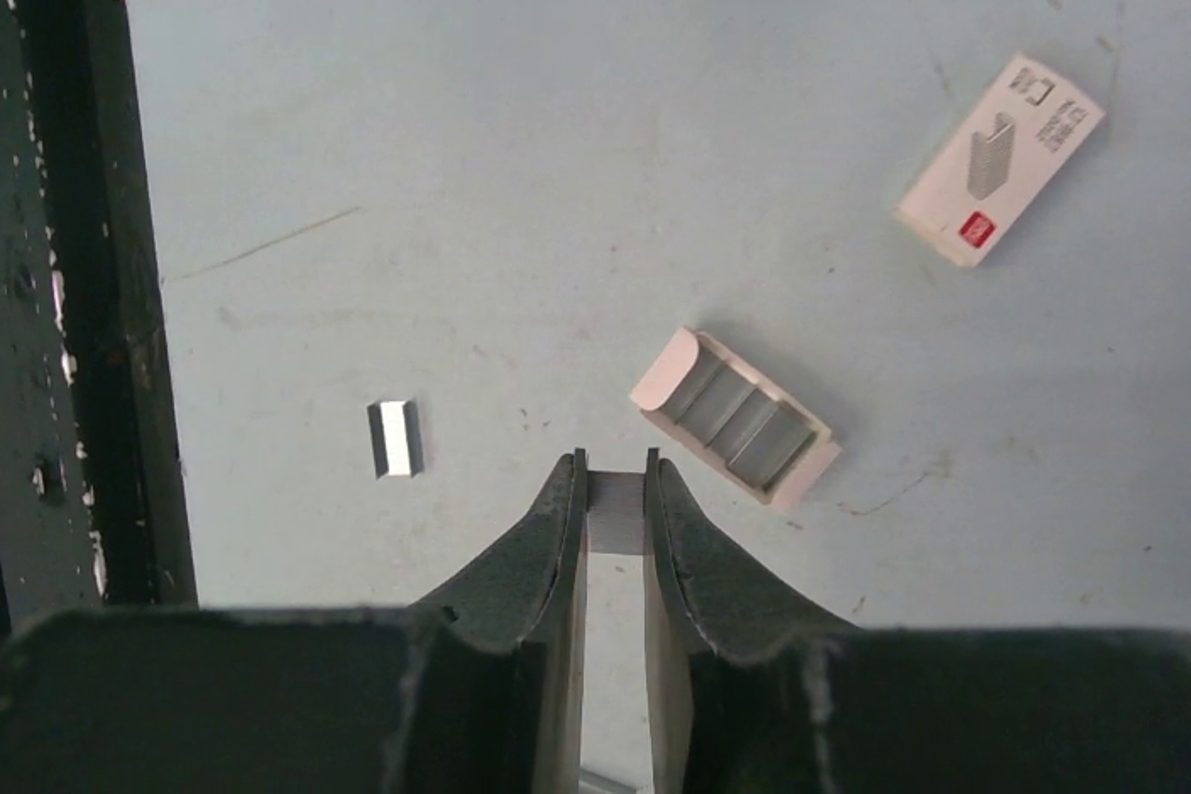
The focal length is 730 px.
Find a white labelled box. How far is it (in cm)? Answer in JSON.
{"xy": [1004, 156], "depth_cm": 20.7}
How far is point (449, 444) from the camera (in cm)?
25.3
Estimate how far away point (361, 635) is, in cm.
3.3
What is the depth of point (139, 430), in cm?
27.9
